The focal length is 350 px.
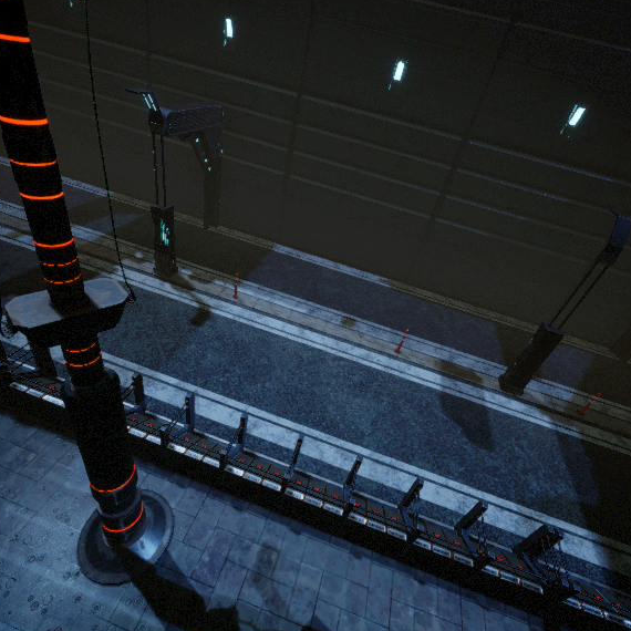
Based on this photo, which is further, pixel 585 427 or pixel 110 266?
pixel 110 266

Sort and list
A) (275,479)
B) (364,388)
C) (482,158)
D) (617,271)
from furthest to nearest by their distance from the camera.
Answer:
(617,271) → (482,158) → (364,388) → (275,479)

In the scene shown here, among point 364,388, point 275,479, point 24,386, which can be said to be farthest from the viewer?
point 364,388

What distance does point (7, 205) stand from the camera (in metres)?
13.9

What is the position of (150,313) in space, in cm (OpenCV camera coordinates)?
(-497, -6, 1071)

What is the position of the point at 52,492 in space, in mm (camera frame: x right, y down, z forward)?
(-4754, 3185, 6579)

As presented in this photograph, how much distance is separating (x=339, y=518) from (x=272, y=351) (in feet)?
16.4

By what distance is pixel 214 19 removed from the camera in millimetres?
11909

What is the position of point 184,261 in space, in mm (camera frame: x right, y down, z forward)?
(-4901, -2024, 13256)

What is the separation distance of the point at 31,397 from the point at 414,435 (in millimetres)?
8552

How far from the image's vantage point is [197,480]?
7.21m

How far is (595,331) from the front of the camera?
14336 millimetres

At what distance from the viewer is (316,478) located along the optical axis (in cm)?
754

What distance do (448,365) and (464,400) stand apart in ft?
4.45

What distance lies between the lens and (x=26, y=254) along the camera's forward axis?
464 inches

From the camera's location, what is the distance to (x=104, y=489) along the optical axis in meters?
4.86

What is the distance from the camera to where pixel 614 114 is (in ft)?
34.3

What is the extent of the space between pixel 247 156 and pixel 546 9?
34.1 feet

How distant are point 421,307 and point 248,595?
10.8 metres

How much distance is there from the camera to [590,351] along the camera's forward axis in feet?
45.8

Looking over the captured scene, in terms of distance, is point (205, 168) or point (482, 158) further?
point (205, 168)

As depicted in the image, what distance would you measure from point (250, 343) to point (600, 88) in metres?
12.9
